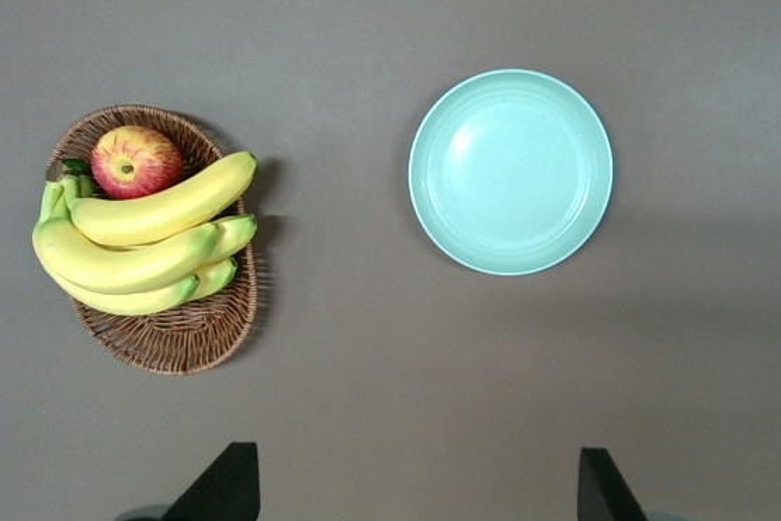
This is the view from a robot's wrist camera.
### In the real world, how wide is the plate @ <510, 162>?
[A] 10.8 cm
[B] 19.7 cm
B

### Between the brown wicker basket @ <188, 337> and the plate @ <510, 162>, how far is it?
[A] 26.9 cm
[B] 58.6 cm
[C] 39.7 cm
C

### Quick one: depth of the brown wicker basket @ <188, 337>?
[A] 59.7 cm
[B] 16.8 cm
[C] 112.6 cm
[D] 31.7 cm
A

